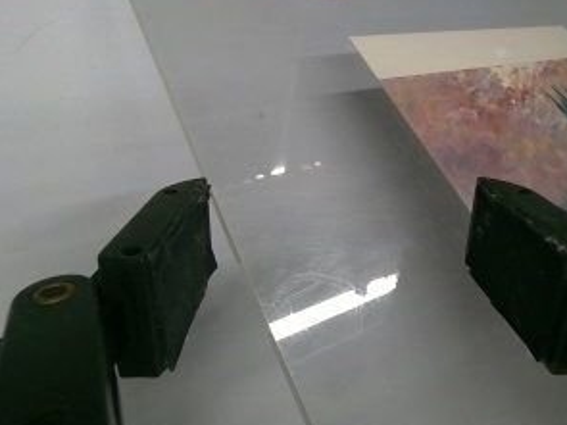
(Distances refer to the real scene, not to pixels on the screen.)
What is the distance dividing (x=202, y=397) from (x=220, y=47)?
12.1 cm

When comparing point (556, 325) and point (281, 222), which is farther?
point (281, 222)

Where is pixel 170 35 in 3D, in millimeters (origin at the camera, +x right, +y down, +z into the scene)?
(-41, -64, 154)

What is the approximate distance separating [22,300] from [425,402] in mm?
117

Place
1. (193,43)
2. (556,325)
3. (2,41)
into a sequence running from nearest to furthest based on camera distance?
(556,325), (2,41), (193,43)

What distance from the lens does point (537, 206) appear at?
0.264 ft

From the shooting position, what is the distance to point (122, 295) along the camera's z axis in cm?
7.1

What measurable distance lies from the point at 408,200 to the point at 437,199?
15 millimetres

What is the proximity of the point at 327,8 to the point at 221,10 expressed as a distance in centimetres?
5.0

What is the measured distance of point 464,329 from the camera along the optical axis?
14.5 centimetres

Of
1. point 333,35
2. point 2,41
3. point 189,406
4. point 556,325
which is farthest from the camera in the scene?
point 333,35

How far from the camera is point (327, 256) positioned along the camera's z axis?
0.460 feet

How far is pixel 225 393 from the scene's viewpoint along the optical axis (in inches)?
4.55

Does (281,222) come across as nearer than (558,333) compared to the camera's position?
No

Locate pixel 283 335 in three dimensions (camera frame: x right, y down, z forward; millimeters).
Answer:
(0, 37, 126)

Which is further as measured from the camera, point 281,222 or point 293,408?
point 281,222

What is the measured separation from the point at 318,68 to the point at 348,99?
0.018m

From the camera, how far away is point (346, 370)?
0.419ft

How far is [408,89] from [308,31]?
61mm

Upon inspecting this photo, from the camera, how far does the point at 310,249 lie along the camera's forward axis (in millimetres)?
140

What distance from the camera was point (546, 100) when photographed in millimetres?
156

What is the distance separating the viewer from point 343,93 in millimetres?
170

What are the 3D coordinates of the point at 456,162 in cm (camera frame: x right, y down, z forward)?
(5.3, -1.5, 12.5)
